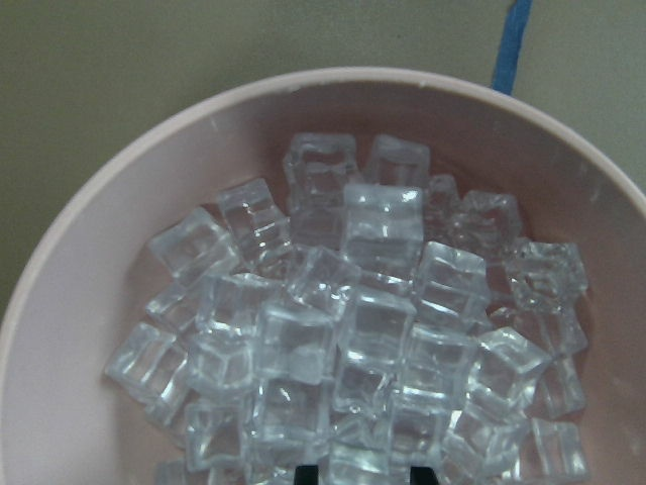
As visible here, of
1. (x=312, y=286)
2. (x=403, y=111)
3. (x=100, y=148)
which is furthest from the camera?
(x=100, y=148)

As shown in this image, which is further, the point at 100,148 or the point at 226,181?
the point at 100,148

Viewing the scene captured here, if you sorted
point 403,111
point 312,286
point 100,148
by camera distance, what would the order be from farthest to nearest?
1. point 100,148
2. point 312,286
3. point 403,111

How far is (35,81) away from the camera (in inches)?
8.16

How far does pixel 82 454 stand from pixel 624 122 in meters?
0.263

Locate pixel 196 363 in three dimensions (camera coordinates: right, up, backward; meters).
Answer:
(-0.047, -0.045, -0.171)

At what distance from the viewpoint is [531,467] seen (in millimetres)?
172

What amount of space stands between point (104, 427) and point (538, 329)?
0.160m

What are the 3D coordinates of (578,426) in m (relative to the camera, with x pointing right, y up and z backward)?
(0.096, -0.070, -0.176)

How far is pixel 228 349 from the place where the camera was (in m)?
0.168

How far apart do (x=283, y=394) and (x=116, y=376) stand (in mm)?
62

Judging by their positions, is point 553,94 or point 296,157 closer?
point 296,157

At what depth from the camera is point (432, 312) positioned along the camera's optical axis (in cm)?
16.6

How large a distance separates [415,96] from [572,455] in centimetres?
14.4

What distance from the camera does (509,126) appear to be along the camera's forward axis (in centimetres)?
12.5

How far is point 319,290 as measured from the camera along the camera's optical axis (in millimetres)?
157

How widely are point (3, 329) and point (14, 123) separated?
13.0cm

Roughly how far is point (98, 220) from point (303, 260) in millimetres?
66

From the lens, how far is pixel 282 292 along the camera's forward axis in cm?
16.6

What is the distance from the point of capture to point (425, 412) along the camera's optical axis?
0.166 metres

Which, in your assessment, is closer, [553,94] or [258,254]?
[258,254]

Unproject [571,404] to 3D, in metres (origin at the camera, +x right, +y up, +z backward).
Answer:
(0.093, -0.061, -0.174)

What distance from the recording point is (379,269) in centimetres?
15.7
